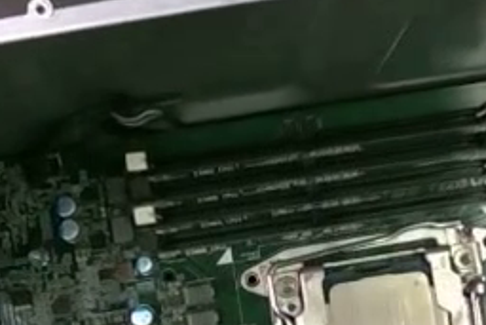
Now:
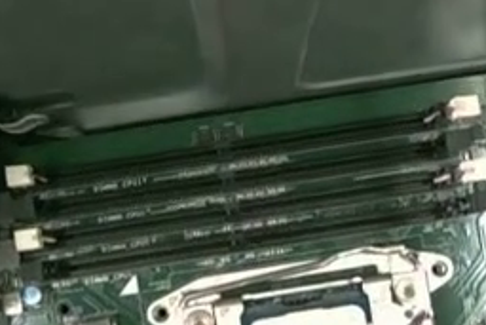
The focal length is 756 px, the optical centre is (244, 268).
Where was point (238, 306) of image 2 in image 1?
[320, 273]
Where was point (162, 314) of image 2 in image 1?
[252, 280]
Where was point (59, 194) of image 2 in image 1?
[164, 178]
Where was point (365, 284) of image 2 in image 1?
[427, 254]
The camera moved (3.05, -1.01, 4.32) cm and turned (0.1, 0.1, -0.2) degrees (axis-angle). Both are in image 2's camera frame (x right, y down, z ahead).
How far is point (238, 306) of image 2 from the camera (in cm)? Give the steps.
In image 1: (320, 273)
Lens distortion: small
With the camera's turn undone = (320, 273) rotated by (-0.1, -0.1, 0.2) degrees = (319, 275)
Parallax in x = 319 − 238 = 81 px
Pixels from centre = 319 − 244 = 75 px
Depth = (focal length × move right − pixels from centre × move ahead) / parallax = (756 × 3.05 − 75 × 4.32) / 81 = (2305.8 − 324) / 81 = 1981.8 / 81 = 24.5 cm
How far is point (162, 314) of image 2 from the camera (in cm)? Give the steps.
In image 1: (252, 280)
Lens distortion: small
With the camera's turn undone = (252, 280) rotated by (-0.1, -0.1, 0.2) degrees = (251, 281)
Parallax in x = 251 − 162 = 89 px
Pixels from centre = 251 − 244 = 7 px
Depth = (focal length × move right − pixels from centre × move ahead) / parallax = (756 × 3.05 − 7 × 4.32) / 89 = (2305.8 − 30.24) / 89 = 2275.56 / 89 = 25.6 cm
